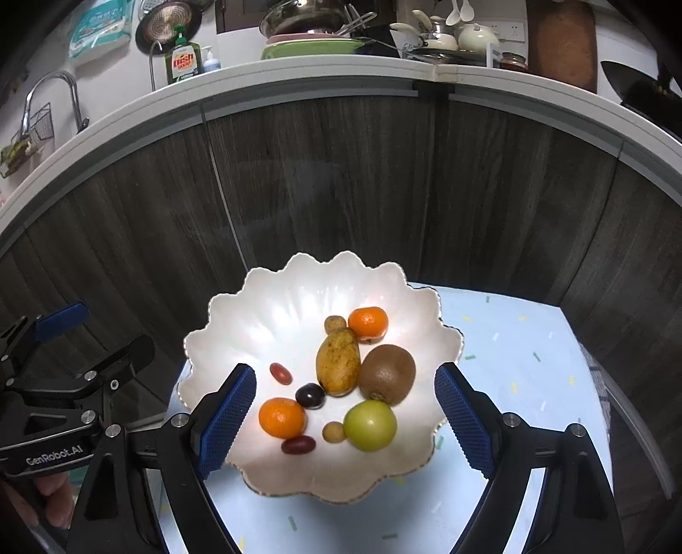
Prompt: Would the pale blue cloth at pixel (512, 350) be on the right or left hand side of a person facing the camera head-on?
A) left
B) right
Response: A

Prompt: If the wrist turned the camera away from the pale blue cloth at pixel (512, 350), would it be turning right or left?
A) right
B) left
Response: B

